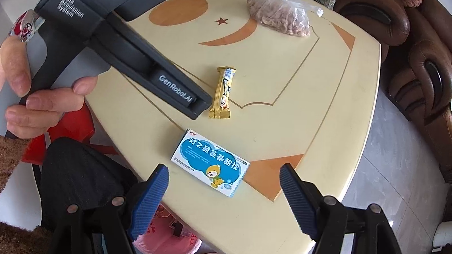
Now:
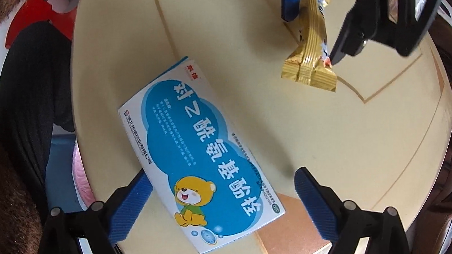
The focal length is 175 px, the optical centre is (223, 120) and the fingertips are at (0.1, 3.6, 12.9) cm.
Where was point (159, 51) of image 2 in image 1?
[172, 130]
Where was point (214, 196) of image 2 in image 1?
[220, 169]
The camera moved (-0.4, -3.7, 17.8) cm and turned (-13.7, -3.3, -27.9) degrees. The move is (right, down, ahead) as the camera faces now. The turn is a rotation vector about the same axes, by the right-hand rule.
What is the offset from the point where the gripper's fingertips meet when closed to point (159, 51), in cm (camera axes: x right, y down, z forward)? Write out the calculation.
Match in image 1: (172, 130)
Lens distortion: too large to triangulate
Depth by eye ≈ 13.1 cm
Right of the camera ≈ -5.3 cm
Down from the camera ≈ -5.7 cm
From the fingertips = (right, down, depth) − fingertips = (-5.3, -5.7, 13.1) − (0.1, 3.6, 12.9) = (-5.4, -9.3, 0.2) cm
Between the fingers? no
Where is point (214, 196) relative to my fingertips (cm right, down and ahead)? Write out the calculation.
Match in image 1: (220, 169)
Lens distortion: small
Without the rotation = (220, 169) rotated by (13.7, 3.3, 27.9) degrees = (218, 123)
Disparity in y = 123 − 196 = -73 px
Pixels from centre = 123 − 120 = 3 px
Depth = (focal length × move down − pixels from centre × move ahead) ÷ disparity = (175 × (-3.7) − 3 × 17.8) ÷ (-73) = (-647.5 − 53.4) ÷ (-73) = -700.9 ÷ (-73) = 9.6 cm
Right of the camera ≈ -0.5 cm
Down from the camera ≈ 4.5 cm
From the fingertips = (right, down, depth) − fingertips = (-0.5, 4.5, 9.6) − (0.1, 3.6, 12.9) = (-0.6, 0.9, -3.3) cm
Between the fingers? maybe
